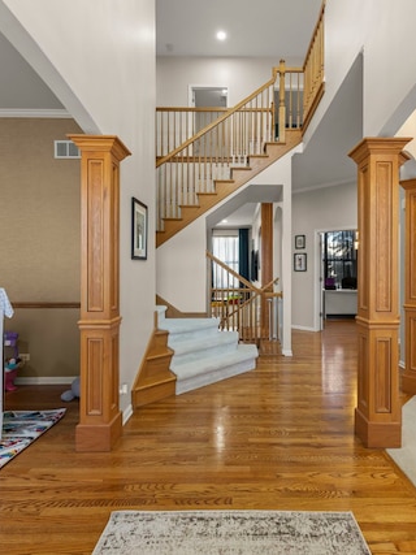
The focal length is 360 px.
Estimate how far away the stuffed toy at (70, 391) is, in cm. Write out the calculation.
Opposite edges: (79, 377), (61, 400)
True size: about 28.8 cm
Size in the image = sqrt((79 - 61)^2 + (400 - 377)^2) = 29 px
Depth = focal length * true size / size in the image = 360 * 28.8 / 29 = 357.5 cm
